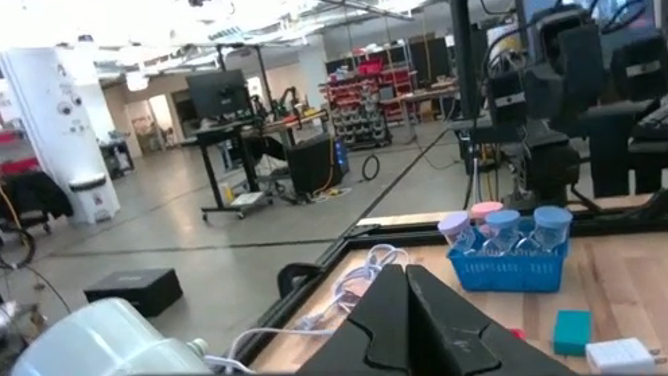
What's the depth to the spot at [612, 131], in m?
Roughly 0.894 m from the viewpoint.
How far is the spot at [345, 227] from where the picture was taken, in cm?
347.7 cm, roughly.
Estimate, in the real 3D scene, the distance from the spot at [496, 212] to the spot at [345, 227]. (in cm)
Close to 291.7 cm.
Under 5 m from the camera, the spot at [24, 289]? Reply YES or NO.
YES
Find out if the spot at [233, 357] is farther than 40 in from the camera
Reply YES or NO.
NO
